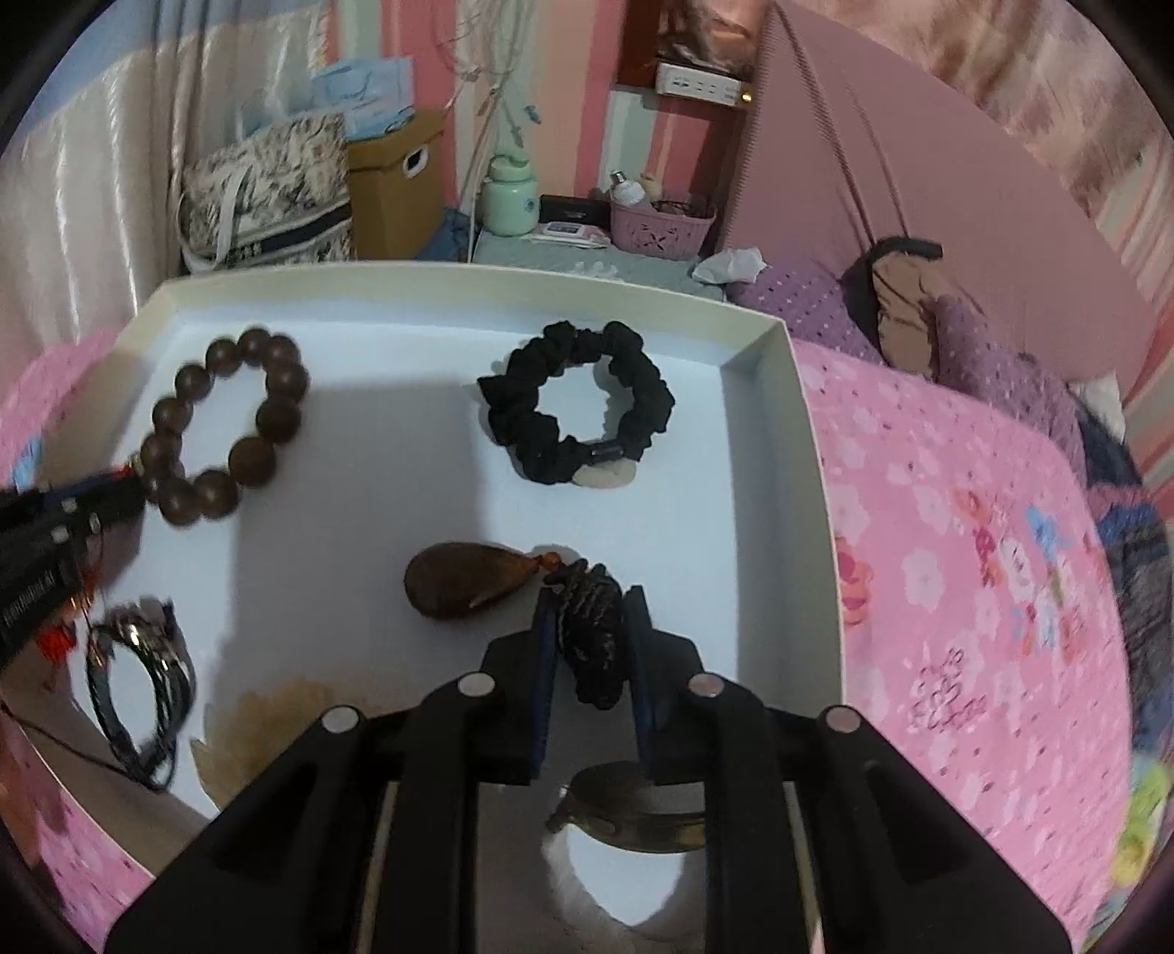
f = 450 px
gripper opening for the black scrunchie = 2.5 in
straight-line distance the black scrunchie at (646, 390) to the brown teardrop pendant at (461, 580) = 3.5 in
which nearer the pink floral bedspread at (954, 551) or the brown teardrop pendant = the brown teardrop pendant
